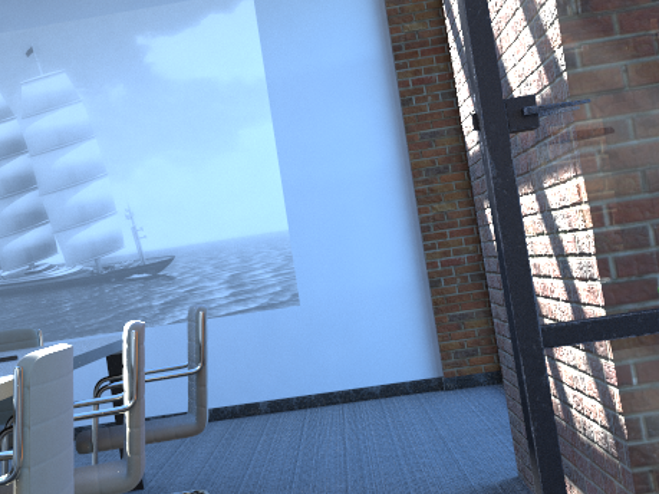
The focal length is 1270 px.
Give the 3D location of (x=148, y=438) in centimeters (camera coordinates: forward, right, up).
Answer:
(569, -81, -86)

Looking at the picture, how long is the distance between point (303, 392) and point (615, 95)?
730 centimetres

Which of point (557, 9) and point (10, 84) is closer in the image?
point (557, 9)

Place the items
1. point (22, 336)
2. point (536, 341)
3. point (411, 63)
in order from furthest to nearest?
point (411, 63) → point (22, 336) → point (536, 341)

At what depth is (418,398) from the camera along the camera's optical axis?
9.02 meters

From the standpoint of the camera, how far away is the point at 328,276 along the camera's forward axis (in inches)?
368

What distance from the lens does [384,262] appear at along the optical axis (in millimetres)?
9350

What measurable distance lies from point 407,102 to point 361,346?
1.80 metres

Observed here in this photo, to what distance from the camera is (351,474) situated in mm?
6239

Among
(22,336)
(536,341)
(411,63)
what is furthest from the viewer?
(411,63)

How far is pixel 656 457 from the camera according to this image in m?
2.19

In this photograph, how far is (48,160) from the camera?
30.8 ft

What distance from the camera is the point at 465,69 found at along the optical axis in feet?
17.1

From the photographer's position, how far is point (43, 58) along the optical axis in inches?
369

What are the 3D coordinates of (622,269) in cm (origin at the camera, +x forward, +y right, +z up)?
(219, 48, -4)

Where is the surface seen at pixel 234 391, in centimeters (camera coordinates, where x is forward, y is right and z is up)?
(935, -70, -106)

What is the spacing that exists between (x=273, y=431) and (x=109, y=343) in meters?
2.67

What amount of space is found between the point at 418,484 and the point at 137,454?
1.74 metres

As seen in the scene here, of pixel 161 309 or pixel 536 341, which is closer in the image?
pixel 536 341

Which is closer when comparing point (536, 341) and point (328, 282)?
point (536, 341)

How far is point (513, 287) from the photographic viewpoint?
2154 mm

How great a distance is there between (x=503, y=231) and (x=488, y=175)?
0.10 metres

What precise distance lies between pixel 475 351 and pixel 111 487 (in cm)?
518
